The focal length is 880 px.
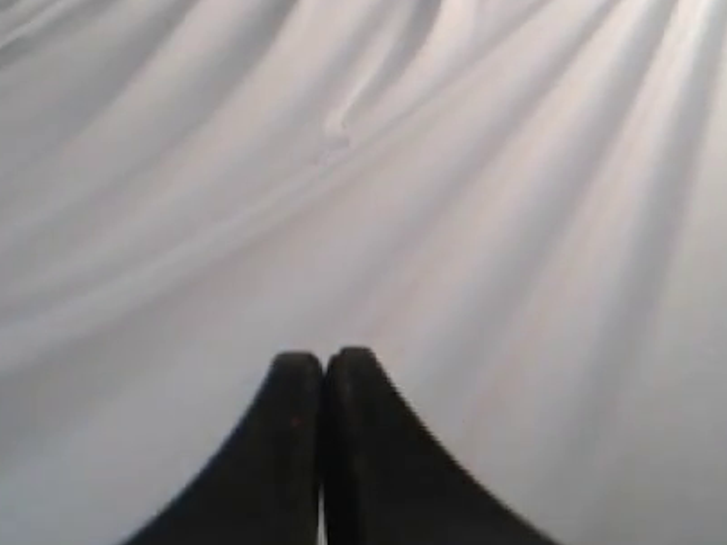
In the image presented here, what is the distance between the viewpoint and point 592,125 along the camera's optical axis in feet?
3.37

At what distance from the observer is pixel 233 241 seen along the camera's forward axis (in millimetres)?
995

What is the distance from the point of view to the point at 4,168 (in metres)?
1.00

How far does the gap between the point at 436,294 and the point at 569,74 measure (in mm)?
294

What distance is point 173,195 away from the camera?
991 millimetres

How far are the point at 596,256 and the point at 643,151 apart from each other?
0.430ft

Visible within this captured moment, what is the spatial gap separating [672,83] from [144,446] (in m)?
0.72

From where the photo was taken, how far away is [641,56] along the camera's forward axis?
102.6 centimetres

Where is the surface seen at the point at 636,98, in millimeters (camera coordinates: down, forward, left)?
(-200, 1023, -310)

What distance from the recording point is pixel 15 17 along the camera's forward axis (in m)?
0.99

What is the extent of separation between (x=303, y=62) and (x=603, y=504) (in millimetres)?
602

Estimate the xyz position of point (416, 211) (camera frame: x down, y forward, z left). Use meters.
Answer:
(-0.070, 1.013, -0.061)

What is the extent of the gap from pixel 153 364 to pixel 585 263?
1.649ft

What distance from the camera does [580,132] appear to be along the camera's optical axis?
102.7cm

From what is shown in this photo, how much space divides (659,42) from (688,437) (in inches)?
17.71

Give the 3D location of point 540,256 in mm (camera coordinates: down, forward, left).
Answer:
(-19, 1031, -203)

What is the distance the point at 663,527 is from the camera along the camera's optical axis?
1042 millimetres

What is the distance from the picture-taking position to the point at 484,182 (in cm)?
101.9
